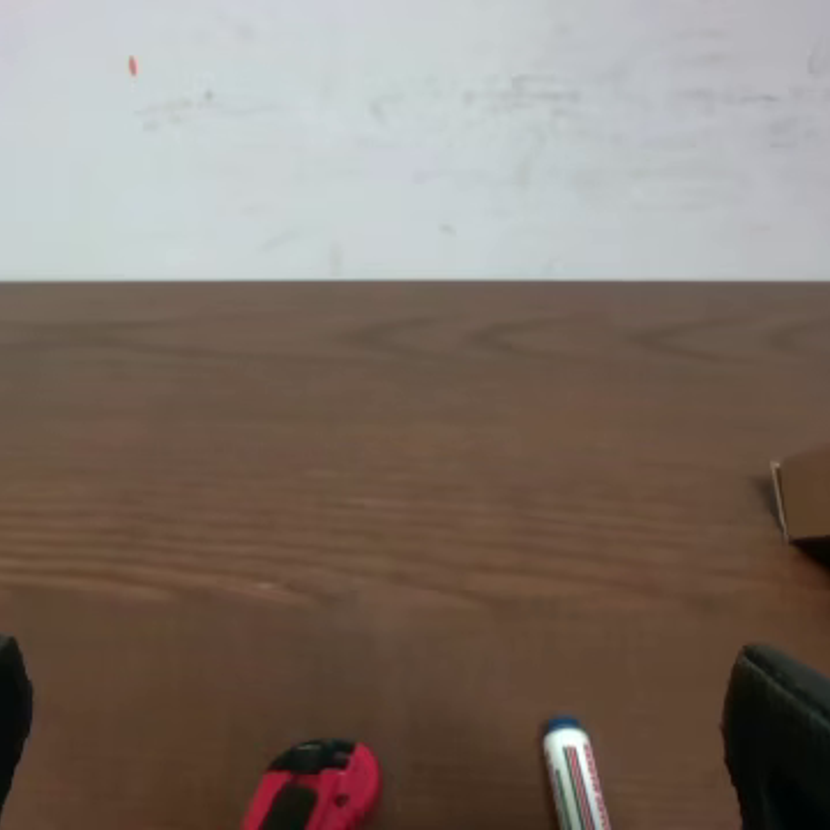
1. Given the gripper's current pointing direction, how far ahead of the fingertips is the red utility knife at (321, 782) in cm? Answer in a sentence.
Looking down the gripper's axis, the fingertips are behind the red utility knife at (321, 782) by 9.5 centimetres.
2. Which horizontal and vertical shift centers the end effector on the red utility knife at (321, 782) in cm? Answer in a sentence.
Along its own axes, the gripper should go toward the red utility knife at (321, 782) by 1.6 centimetres left and 14.3 centimetres down.
